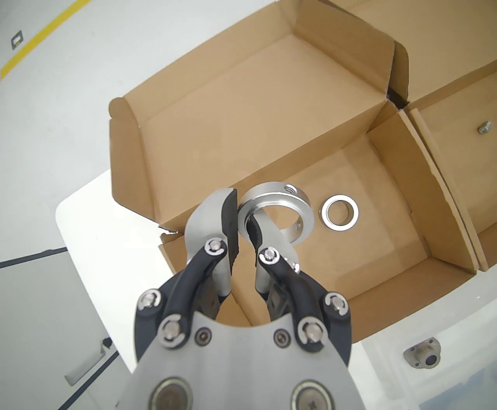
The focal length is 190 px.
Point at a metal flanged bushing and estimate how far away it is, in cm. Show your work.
Pixel: (352, 208)
Edge pixels: (324, 224), (355, 202)
Size in pixels = √((355 − 324)² + (224 − 202)²) = 38 px
True size ≈ 5.1 cm
Distance from the camera = focal length × true size / size in pixels = 190 × 5.1 / 38 = 25.5 cm
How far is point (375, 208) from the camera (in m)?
0.26
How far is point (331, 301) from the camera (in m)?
0.07
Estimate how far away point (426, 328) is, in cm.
25.4
